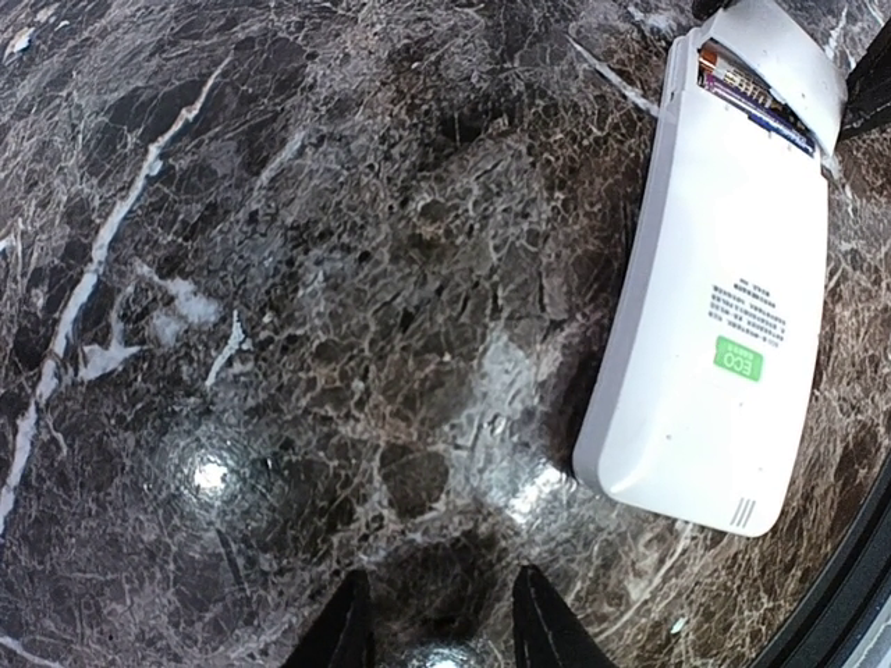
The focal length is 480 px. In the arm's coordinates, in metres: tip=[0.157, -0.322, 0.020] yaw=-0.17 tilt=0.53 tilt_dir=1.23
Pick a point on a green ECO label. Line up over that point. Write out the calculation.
Green ECO label: pixel (734, 358)
Going straight down, the gripper lands at: (440, 572)
Offset right in the picture ~ 0.066 m
Offset up in the picture ~ 0.048 m
Picture right, in the arm's axes = (cos(yaw), sin(yaw)) = (cos(-0.17), sin(-0.17)) = (0.986, -0.169)
Picture up, in the arm's axes = (-sin(yaw), cos(yaw)) = (0.169, 0.986)
Move = offset right * picture right + offset up * picture up = 0.066 * (0.986, -0.169) + 0.048 * (0.169, 0.986) = (0.073, 0.036) m
New position = tip + move = (0.157, -0.322) + (0.073, 0.036) = (0.230, -0.286) m
Distance to move = sqrt(0.073**2 + 0.036**2) = 0.081 m
Lined up before the move (within 0.02 m)? 0.081 >= 0.02, so no
